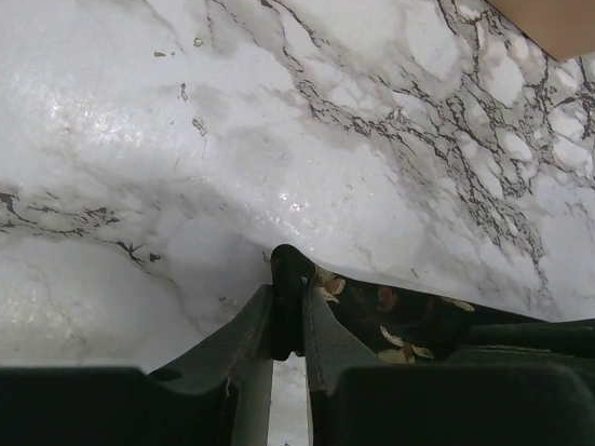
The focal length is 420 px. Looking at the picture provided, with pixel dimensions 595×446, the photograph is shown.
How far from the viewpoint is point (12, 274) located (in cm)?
13.3

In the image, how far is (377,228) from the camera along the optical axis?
0.180m

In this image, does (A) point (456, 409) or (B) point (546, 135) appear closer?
(A) point (456, 409)

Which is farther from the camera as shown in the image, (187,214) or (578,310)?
(578,310)

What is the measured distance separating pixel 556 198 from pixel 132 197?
206 millimetres

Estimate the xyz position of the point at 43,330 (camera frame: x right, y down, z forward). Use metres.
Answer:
(-0.083, 0.035, 0.138)

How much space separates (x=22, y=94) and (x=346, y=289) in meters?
0.128

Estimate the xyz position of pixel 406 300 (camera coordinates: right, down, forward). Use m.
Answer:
(0.046, 0.033, 0.178)

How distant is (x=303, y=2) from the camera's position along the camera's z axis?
0.525ft

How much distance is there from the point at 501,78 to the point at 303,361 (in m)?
0.158

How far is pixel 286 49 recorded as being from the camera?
0.522 ft

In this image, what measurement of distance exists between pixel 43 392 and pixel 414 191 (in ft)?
0.558

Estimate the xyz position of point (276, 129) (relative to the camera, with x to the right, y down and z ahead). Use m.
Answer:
(-0.008, -0.035, 0.160)

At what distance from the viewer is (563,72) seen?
21.2 centimetres

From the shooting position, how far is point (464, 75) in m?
0.190

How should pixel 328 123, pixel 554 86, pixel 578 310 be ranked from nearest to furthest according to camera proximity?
pixel 328 123 → pixel 554 86 → pixel 578 310

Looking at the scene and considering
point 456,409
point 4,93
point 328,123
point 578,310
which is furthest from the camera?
point 578,310

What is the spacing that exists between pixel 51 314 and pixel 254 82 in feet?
0.345

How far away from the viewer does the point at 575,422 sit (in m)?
0.030

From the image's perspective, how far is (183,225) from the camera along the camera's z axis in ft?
0.495

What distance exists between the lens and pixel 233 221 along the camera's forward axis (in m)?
0.157

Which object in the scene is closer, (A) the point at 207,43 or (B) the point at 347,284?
(A) the point at 207,43

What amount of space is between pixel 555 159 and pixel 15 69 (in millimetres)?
234
